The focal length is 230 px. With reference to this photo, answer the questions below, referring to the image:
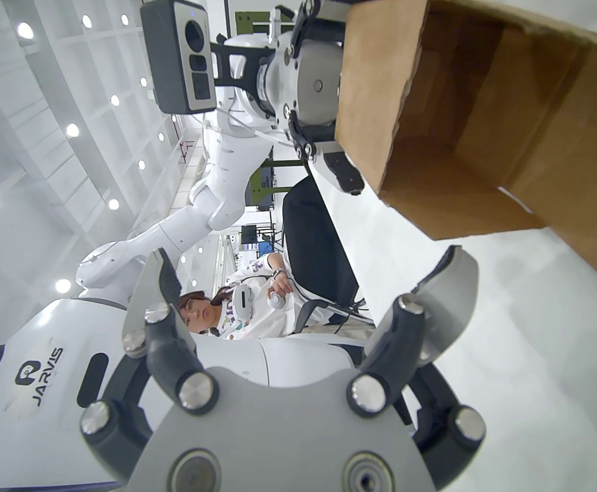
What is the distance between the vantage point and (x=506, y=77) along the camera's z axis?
4.20 inches

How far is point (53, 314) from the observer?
0.34 meters

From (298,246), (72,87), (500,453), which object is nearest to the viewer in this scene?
(500,453)

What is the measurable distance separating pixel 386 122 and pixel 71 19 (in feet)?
20.38

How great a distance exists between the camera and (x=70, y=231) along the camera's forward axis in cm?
381.0

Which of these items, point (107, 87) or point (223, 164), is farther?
point (107, 87)

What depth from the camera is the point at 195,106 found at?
0.15 metres

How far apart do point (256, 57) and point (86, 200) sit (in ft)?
18.08

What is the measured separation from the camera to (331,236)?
0.76 m

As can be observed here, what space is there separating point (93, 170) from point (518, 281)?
235.47 inches

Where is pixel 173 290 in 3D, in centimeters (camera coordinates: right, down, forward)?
(-5.4, 1.9, 9.8)

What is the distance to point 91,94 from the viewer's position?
373.9 cm

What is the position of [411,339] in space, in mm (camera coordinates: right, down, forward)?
(33, 27, 68)

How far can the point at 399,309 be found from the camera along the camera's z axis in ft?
0.25

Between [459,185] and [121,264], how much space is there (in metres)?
0.57

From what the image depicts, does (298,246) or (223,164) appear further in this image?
(298,246)

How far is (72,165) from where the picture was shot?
12.160ft

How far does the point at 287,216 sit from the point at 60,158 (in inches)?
203.28

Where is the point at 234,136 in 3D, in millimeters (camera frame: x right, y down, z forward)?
(-94, -160, 316)

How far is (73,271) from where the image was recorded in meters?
3.79

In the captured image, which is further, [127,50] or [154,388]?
[127,50]

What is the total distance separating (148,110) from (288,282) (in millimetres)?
6523

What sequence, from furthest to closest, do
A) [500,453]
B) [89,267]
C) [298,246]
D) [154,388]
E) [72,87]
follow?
[72,87] > [298,246] > [89,267] > [154,388] > [500,453]
